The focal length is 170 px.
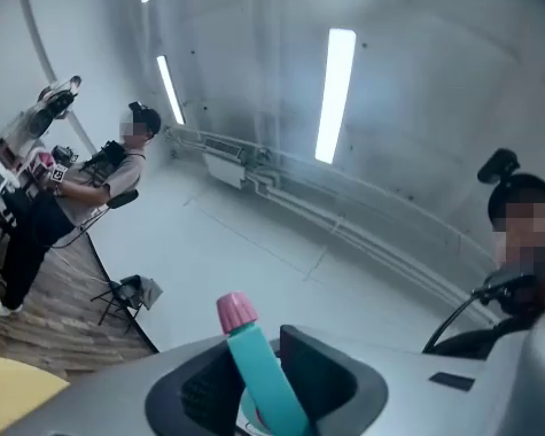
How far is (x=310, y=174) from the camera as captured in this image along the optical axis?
10.429 ft

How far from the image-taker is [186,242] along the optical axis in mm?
2874

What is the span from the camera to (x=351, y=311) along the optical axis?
2.137 metres

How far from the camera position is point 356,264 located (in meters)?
2.578

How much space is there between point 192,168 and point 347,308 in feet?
15.040

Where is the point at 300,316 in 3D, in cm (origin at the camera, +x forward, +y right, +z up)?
(213.0, 39.2, -133.6)

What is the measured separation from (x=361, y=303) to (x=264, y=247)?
174.6 cm

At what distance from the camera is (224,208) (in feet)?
10.973

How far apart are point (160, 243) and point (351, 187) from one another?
3.611m

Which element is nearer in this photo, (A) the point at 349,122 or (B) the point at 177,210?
(A) the point at 349,122

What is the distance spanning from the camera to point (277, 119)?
101.09 inches

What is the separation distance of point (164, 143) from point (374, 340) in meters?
6.156

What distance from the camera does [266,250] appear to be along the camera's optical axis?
9.060 feet

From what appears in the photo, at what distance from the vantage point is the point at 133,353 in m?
1.397

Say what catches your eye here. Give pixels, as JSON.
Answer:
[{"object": "pink nozzle", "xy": [235, 311]}]

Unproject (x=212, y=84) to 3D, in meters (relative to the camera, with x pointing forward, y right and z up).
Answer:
(2.759, -1.056, 2.513)

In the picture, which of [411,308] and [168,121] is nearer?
[411,308]
